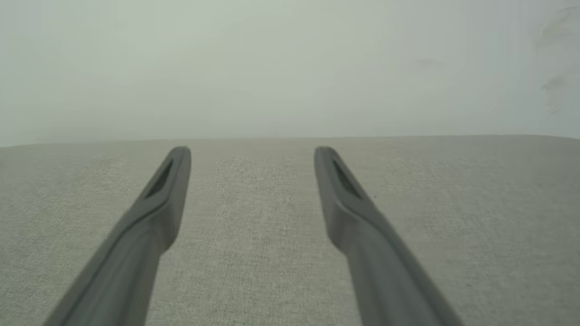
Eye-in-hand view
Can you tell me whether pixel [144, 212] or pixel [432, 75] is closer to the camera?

pixel [144, 212]

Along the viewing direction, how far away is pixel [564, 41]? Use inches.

21.0

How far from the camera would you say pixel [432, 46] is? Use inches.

21.9

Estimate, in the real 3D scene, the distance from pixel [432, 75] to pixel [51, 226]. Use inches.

24.4

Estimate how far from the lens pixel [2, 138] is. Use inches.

29.9

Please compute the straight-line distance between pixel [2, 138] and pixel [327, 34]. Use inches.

35.5

